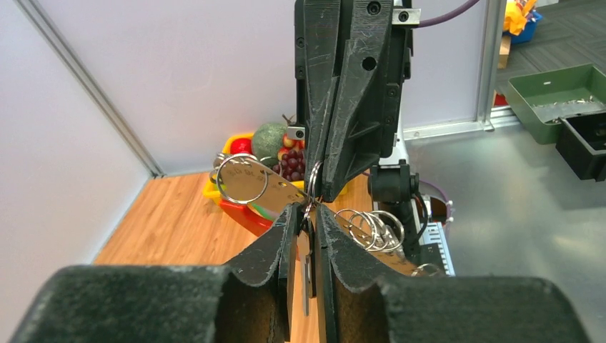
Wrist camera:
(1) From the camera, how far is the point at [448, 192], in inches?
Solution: About 25.9 in from the camera.
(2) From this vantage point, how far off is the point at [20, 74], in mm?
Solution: Estimated at 690 mm.
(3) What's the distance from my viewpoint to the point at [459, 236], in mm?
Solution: It's roughly 577 mm from the lens.
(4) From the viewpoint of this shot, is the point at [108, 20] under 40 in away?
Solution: yes
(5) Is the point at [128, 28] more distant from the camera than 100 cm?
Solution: no
